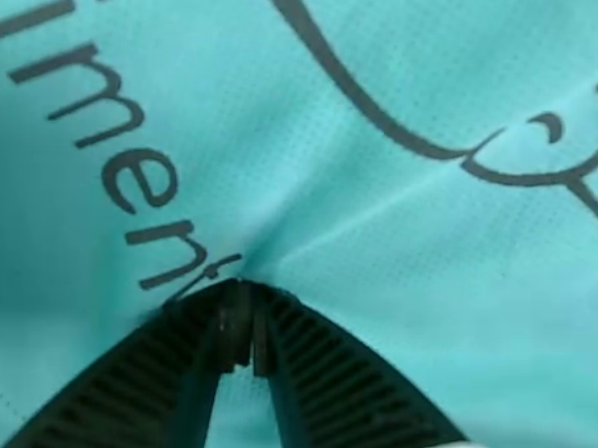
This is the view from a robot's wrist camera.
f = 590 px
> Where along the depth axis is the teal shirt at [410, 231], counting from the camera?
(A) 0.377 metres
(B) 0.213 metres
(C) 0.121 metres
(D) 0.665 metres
(C)
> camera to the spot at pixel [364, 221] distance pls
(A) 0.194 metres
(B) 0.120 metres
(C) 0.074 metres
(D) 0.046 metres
(B)
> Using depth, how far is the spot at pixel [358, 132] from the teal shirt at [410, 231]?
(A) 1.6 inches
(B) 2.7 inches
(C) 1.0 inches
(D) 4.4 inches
(C)
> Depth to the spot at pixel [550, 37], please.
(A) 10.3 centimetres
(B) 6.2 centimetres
(A)
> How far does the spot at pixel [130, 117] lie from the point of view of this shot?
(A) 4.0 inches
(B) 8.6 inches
(A)
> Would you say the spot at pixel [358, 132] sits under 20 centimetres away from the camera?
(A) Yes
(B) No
(A)
